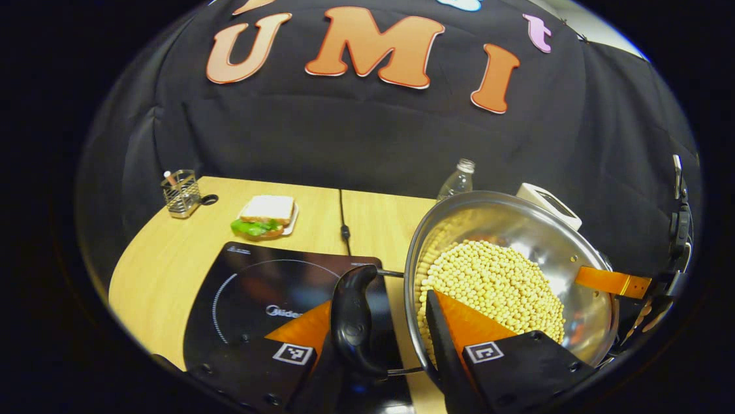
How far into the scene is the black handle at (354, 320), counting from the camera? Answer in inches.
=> 4
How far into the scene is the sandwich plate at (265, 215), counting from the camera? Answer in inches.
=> 16
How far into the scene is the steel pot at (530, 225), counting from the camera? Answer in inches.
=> 8
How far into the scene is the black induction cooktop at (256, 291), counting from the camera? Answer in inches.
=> 10
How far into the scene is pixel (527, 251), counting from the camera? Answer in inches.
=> 9
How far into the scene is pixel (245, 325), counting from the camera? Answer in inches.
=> 8
